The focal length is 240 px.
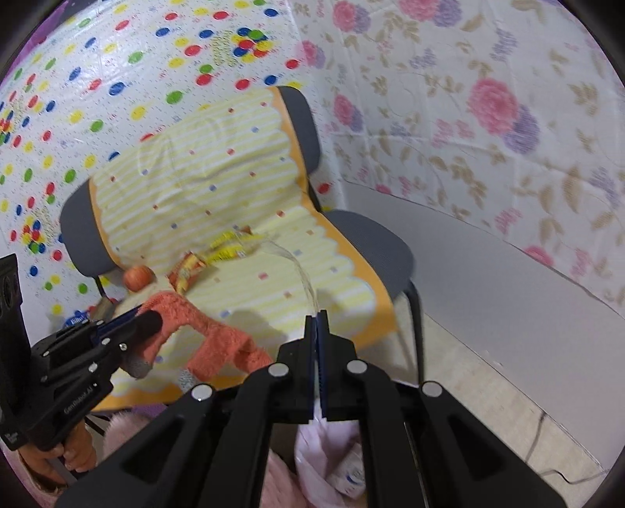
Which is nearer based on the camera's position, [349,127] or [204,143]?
[204,143]

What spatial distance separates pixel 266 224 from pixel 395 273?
0.382 metres

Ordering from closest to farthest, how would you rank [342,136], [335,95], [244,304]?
[244,304]
[335,95]
[342,136]

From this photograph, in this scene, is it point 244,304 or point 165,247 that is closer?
point 244,304

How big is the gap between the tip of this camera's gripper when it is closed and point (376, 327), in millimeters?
193

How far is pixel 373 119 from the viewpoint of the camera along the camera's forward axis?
57.4cm

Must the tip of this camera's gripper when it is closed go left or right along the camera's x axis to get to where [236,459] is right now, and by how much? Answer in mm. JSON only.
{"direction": "left", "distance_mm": 17}

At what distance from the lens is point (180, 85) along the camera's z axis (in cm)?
50.3

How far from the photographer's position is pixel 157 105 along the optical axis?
49.9 centimetres

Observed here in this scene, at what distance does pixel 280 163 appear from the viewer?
537 mm

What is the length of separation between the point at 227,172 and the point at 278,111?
7.66 inches

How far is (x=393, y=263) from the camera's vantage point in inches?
13.51

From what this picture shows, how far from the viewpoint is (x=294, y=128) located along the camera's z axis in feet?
1.681

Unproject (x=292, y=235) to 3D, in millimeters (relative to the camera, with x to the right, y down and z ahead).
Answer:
(-41, -60, 515)

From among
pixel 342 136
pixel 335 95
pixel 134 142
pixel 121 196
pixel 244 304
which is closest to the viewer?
pixel 244 304

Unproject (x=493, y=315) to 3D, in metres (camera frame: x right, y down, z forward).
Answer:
(0.476, 0.137, 0.490)

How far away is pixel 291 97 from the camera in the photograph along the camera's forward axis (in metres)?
0.493

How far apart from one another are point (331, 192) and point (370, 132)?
1.089ft

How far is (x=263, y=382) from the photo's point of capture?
6.8 cm

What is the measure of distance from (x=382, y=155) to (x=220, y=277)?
542 mm

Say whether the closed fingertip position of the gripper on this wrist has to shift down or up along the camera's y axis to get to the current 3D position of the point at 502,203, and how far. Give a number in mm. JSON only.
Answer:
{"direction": "up", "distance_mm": 157}

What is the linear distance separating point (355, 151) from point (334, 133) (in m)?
0.126

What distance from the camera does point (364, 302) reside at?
12.00 inches

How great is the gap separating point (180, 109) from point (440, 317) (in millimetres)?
1076

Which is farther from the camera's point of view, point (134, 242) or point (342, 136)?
point (342, 136)

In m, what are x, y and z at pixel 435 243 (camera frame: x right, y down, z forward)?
(0.344, -0.057, 0.604)

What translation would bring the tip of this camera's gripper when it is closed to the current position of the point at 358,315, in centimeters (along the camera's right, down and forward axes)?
(5.8, 3.0, 16.8)
